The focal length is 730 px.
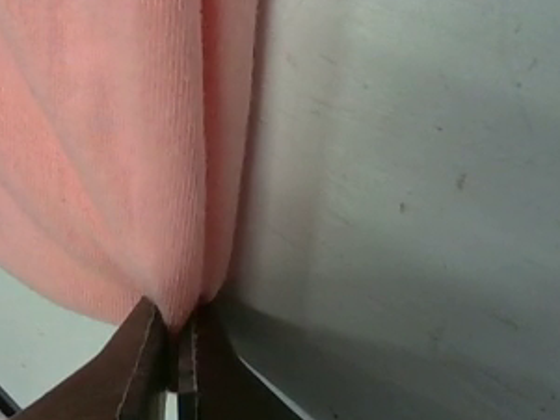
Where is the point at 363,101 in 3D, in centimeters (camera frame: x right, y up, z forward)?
(1.1, 1.4, 9.7)

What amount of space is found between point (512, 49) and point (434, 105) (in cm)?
1.2

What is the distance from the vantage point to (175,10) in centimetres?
9.4

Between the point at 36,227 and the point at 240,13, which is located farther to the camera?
the point at 36,227

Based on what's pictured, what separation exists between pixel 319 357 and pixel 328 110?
48mm

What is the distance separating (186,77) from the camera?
0.10 metres

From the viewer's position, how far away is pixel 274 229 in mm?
121

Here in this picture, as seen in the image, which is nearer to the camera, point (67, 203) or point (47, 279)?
point (67, 203)

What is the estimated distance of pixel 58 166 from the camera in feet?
0.44

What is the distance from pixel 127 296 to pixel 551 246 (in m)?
0.09

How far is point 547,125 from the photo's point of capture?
0.267 ft

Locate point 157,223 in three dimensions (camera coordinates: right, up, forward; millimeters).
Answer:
(-20, -2, 117)

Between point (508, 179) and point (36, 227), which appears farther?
point (36, 227)

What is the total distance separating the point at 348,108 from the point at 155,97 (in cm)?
2.7

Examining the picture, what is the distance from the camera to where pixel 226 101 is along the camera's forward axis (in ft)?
0.35

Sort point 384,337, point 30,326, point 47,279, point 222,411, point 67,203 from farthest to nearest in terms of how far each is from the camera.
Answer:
point 30,326
point 47,279
point 67,203
point 384,337
point 222,411

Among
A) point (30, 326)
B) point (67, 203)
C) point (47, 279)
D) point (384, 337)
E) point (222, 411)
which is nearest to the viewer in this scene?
point (222, 411)

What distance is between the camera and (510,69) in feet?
0.27

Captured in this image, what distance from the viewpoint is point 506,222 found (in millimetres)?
90

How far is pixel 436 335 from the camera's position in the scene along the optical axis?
0.350 feet

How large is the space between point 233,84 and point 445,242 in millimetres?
37

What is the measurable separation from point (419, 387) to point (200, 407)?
4.0 cm

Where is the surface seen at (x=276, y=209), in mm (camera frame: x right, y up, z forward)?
(-1, 0, 119)
